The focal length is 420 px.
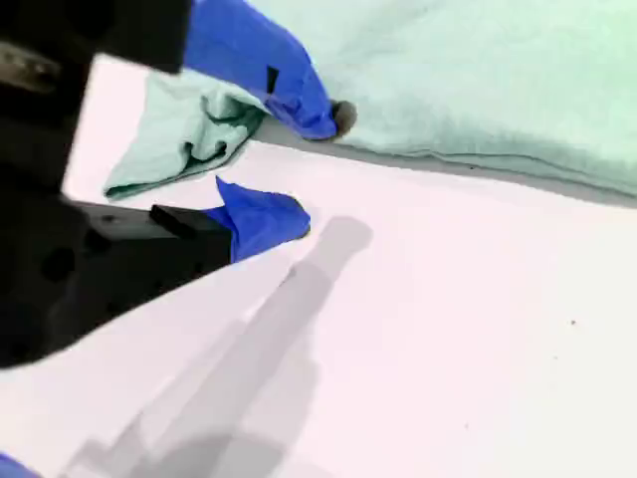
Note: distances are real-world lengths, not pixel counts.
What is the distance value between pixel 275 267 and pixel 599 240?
0.331ft

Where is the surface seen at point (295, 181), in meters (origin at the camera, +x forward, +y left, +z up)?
(0.183, 0.020, 0.023)

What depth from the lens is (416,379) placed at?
0.364 ft

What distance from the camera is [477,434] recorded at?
9.8 centimetres

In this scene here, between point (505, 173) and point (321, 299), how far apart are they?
0.077 metres

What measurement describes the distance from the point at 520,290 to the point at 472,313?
0.047 feet

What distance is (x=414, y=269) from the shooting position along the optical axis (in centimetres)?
13.3

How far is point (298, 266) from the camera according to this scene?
0.150m

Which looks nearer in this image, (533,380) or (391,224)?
(533,380)

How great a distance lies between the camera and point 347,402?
11.4 centimetres

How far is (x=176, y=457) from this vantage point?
0.121 meters

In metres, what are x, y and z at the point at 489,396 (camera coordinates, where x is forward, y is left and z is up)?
(0.102, -0.035, -0.043)

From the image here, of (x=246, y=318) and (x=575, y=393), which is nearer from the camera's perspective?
(x=575, y=393)

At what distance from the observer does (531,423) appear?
0.096 m

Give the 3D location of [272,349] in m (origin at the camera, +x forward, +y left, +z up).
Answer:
(0.133, 0.021, -0.040)

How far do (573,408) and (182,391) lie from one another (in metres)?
0.108

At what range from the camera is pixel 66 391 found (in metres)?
0.152

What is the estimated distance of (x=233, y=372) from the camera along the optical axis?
132mm

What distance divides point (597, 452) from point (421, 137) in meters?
0.115

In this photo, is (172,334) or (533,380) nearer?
(533,380)

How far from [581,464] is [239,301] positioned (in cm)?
10.7
